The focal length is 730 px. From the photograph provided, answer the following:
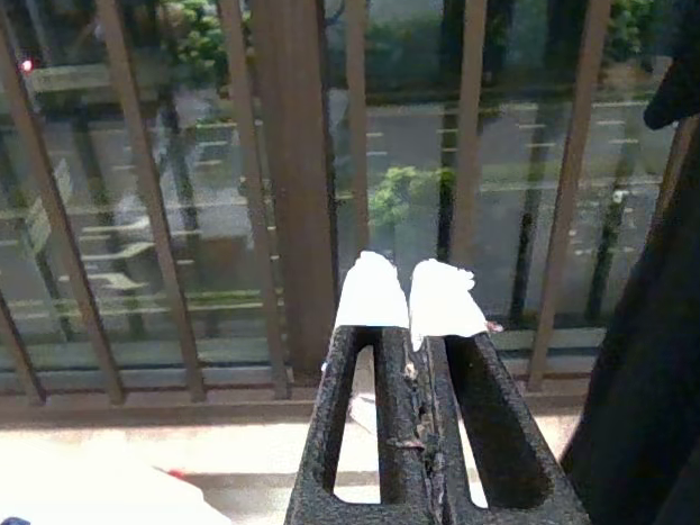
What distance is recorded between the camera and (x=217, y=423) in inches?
45.61

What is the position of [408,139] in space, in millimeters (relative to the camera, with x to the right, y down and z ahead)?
(70, -145, 887)

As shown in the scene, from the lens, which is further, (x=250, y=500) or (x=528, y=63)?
(x=250, y=500)

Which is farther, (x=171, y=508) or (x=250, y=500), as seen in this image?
(x=250, y=500)

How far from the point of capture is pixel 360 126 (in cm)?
87.0

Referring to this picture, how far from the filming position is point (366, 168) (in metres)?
0.904

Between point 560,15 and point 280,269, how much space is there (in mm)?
470

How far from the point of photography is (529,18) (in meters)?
0.792

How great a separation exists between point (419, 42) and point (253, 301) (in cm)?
44.7

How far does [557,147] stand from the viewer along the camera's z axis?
89.9 cm

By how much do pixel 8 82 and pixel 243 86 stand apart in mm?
266

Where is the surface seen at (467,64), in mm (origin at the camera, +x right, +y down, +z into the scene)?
(131, -217, 823)

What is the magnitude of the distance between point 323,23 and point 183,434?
0.677 m

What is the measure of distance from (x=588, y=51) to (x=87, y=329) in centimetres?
78.2

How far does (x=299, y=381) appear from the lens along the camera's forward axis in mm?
1136

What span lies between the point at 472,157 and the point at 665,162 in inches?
9.59

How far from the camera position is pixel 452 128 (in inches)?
34.63

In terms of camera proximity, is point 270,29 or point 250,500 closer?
point 270,29

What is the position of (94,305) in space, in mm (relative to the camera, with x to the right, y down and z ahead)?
(-372, 64, 1058)

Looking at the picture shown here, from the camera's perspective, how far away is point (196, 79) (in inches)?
33.02

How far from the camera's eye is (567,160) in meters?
0.904
